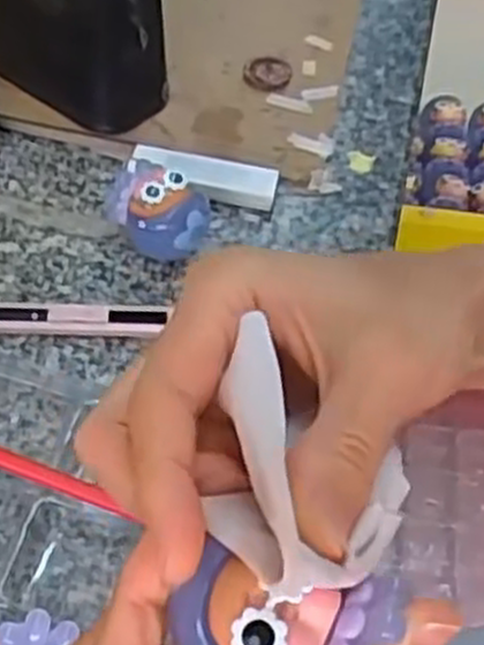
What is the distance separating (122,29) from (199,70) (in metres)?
0.08

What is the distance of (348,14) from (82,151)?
0.21 m

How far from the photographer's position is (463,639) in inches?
20.68

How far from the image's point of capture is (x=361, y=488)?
205 millimetres

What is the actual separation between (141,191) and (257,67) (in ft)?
0.50

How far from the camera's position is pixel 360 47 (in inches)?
23.19

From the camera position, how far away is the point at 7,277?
0.46 m

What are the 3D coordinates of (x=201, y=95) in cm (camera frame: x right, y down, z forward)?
(-2.6, -13.3, 54.3)

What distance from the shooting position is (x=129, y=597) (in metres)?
0.20

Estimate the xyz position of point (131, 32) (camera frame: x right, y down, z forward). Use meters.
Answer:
(-0.060, -0.153, 0.488)

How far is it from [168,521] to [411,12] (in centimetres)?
50.5

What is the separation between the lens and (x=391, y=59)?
584 mm

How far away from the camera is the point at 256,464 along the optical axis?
197 millimetres

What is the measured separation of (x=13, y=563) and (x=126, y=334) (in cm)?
12.6

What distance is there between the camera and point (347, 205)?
0.51 m

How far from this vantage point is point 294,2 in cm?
59.7

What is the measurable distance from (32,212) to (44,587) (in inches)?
8.28

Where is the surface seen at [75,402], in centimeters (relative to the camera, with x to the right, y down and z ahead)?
(-7.8, 3.8, 41.5)
